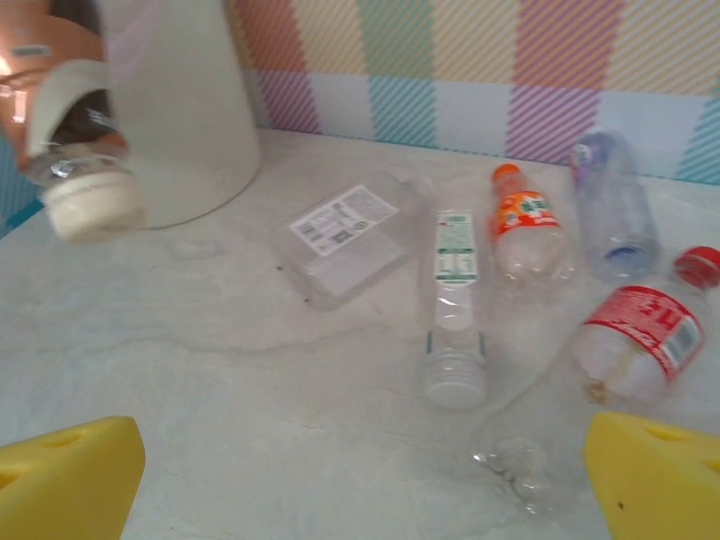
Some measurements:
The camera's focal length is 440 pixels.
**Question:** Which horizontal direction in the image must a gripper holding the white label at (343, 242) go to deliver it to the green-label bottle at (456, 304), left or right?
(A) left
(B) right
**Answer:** B

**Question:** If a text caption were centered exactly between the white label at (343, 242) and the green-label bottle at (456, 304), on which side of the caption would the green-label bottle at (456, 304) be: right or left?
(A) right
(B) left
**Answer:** A

